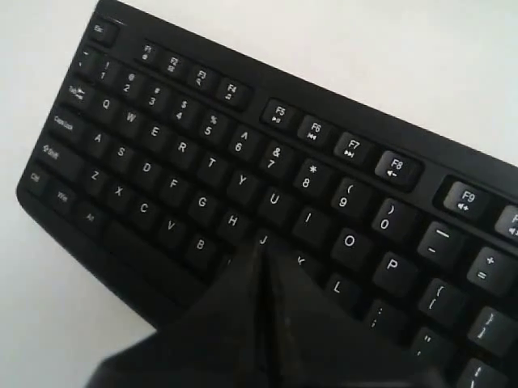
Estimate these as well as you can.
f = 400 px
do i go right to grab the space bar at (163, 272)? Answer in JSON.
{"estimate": false}
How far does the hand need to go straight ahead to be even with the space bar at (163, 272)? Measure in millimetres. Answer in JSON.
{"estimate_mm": 75}
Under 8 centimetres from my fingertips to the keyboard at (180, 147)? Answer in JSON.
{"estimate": false}
